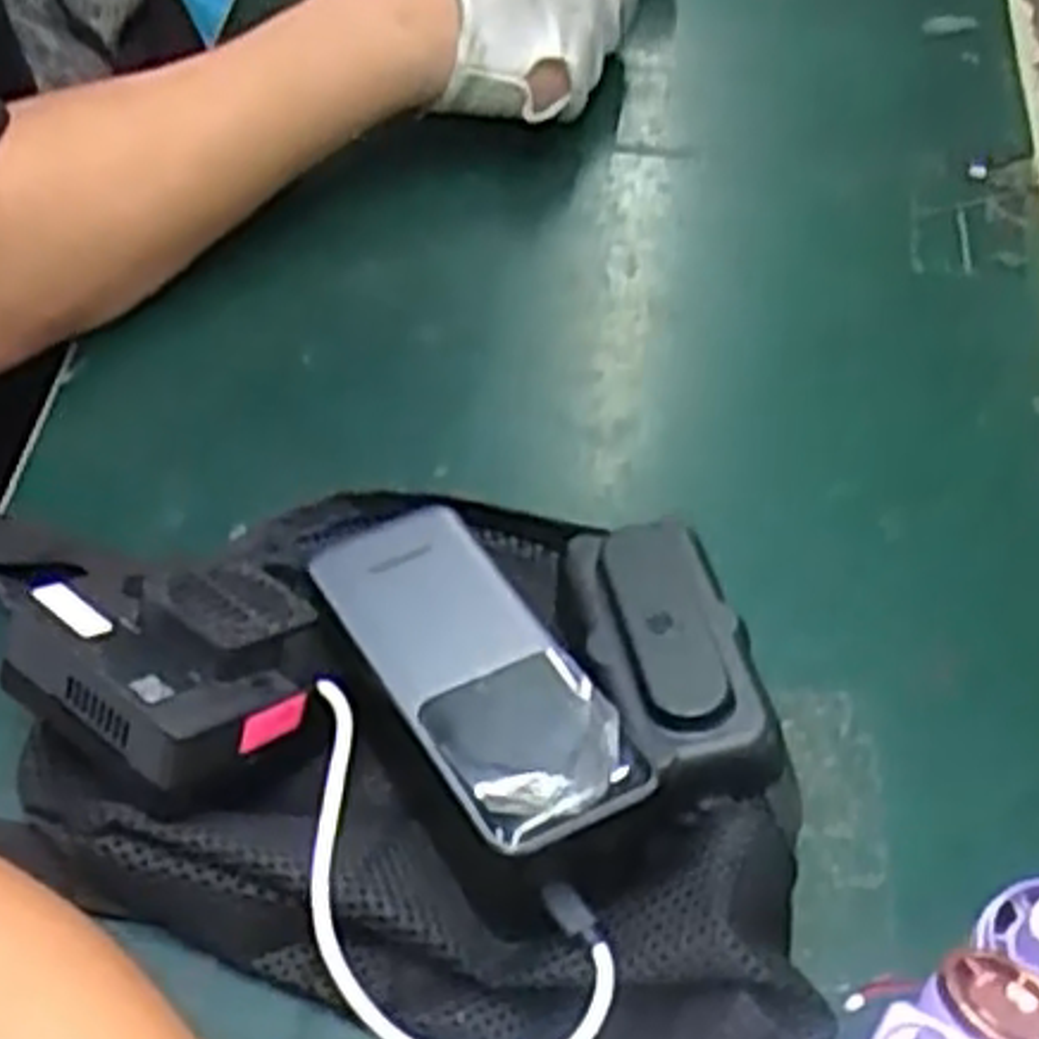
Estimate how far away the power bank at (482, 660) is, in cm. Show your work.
Opposite edges: (383, 520), (587, 825)
True size: about 10.9 cm
Size in the image = sqrt((587 - 383)^2 + (825 - 520)^2) = 367 px
Focal length: about 1360 px
Depth = focal length * true size / size in the image = 1360 * 10.9 / 367 = 40.4 cm
